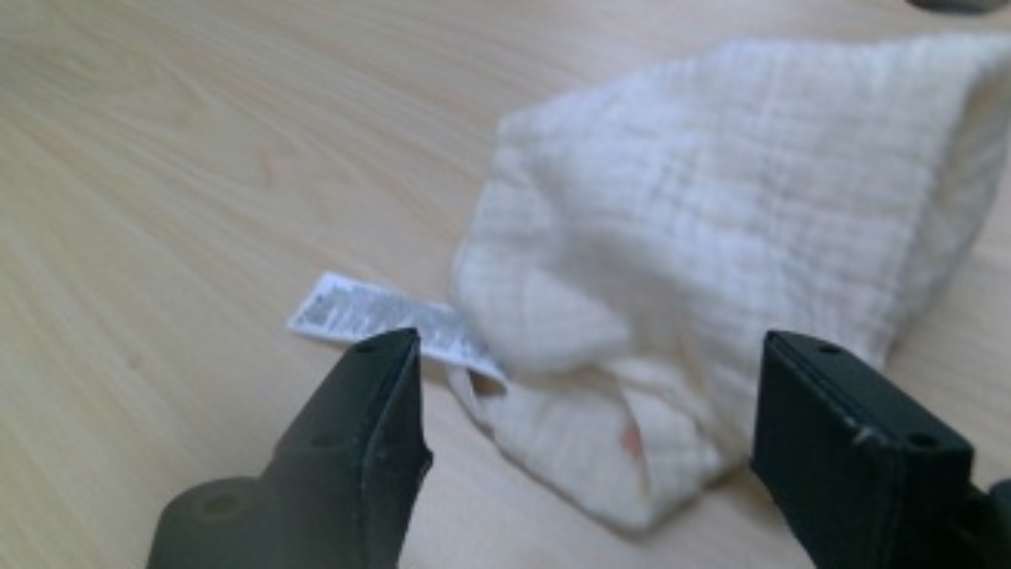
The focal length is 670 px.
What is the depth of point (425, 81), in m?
0.322
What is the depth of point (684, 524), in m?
0.178
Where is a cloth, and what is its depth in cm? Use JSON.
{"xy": [740, 230], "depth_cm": 18.0}
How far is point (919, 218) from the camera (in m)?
0.173
